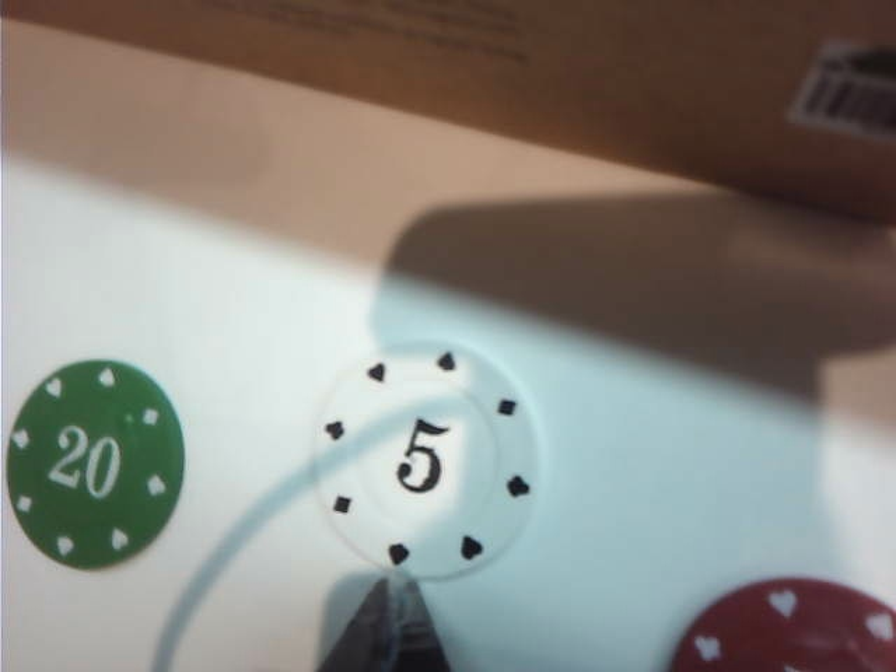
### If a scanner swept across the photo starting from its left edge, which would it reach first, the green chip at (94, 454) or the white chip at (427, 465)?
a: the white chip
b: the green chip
b: the green chip

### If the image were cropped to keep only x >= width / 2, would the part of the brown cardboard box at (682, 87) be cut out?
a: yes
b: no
b: no

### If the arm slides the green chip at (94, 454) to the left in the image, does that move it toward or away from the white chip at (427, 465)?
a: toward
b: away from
b: away from

